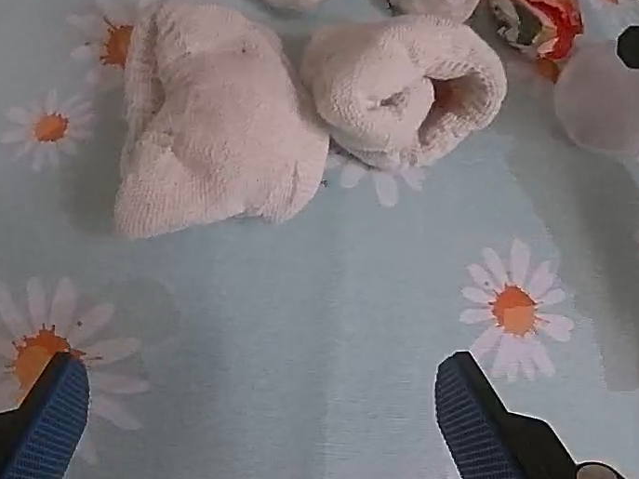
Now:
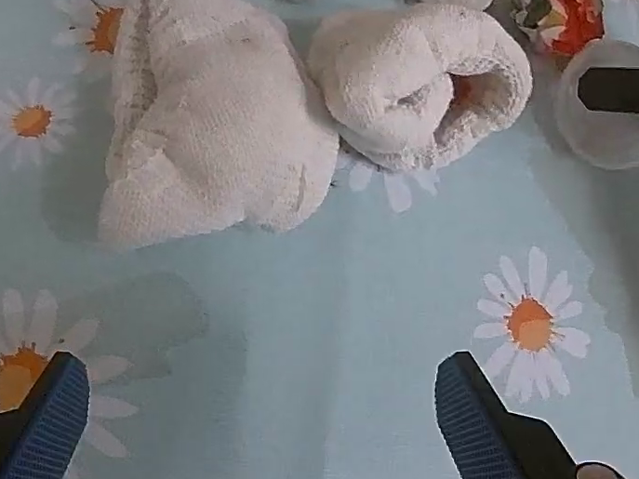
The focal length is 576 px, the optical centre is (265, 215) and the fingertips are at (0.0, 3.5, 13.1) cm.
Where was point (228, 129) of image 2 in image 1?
[230, 130]
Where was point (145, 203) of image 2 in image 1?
[156, 196]
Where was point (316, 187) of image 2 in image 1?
[308, 181]
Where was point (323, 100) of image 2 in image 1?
[313, 104]
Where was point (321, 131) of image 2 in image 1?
[313, 132]
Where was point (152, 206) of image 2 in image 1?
[162, 199]
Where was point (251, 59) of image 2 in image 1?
[249, 68]
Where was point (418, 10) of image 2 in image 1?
[399, 21]
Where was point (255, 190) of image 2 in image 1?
[254, 184]
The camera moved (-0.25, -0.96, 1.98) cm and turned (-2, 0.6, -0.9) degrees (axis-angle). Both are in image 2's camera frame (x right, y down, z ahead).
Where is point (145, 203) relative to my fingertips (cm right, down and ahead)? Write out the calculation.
Same point in image 1: (156, 196)
Lens distortion: small
Without the rotation = (156, 196) rotated by (2, -0.6, 0.9) degrees = (150, 174)
Disparity in y = 174 − 203 = -29 px
Pixels from centre = 174 − 215 = -41 px
Depth = (focal length × move down − pixels from centre × move ahead) ÷ disparity = (576 × (-0.96) − (-41) × 1.98) ÷ (-29) = (-552.96 − (-81.18)) ÷ (-29) = -471.78 ÷ (-29) = 16.3 cm
Right of the camera = (x − centre x) × depth ÷ focal length = (145 − 265) × 16.3 ÷ 576 = -3.4 cm
Down from the camera = (y − centre y) × depth ÷ focal length = (203 − 215) × 16.3 ÷ 576 = -0.3 cm
From the fingertips = (right, down, depth) − fingertips = (-3.4, -0.3, 16.3) − (0.0, 3.5, 13.1) = (-3.4, -3.8, 3.2) cm
Between the fingers? no
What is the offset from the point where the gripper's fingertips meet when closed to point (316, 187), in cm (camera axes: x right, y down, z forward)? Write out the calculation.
Same point in image 1: (308, 181)
Lens distortion: small
Without the rotation = (308, 181) rotated by (2, -0.6, 0.9) degrees = (303, 161)
Disparity in y = 161 − 187 = -26 px
Pixels from centre = 161 − 215 = -54 px
Depth = (focal length × move down − pixels from centre × move ahead) ÷ disparity = (576 × (-0.96) − (-54) × 1.98) ÷ (-26) = (-552.96 − (-106.92)) ÷ (-26) = -446.04 ÷ (-26) = 17.2 cm
Right of the camera = (x − centre x) × depth ÷ focal length = (316 − 265) × 17.2 ÷ 576 = 1.5 cm
Down from the camera = (y − centre y) × depth ÷ focal length = (187 − 215) × 17.2 ÷ 576 = -0.8 cm
From the fingertips = (right, down, depth) − fingertips = (1.5, -0.8, 17.2) − (0.0, 3.5, 13.1) = (1.5, -4.3, 4.1) cm
Between the fingers? no
